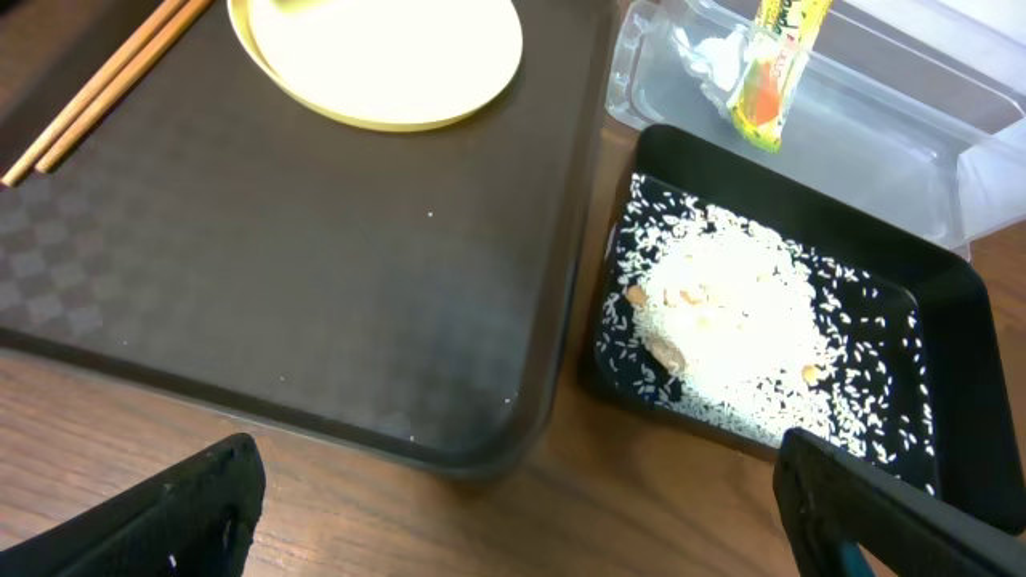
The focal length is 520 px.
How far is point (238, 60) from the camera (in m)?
0.317
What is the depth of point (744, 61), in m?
0.367
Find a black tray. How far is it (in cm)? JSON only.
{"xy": [300, 266], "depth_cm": 27.6}
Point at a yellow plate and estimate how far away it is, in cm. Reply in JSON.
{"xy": [393, 64], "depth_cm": 34.3}
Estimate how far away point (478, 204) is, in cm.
32.1
